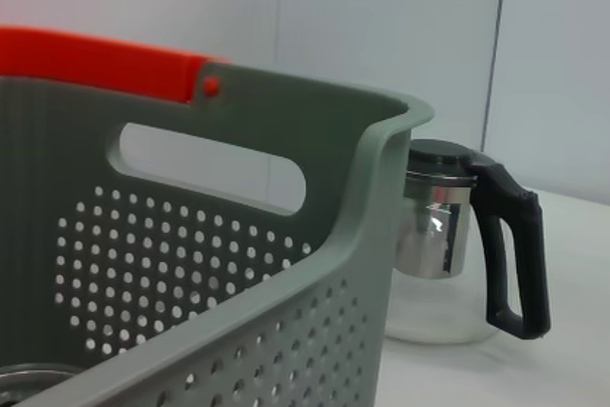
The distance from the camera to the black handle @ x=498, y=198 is 55.0 centimetres.
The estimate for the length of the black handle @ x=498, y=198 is 10.9 centimetres.
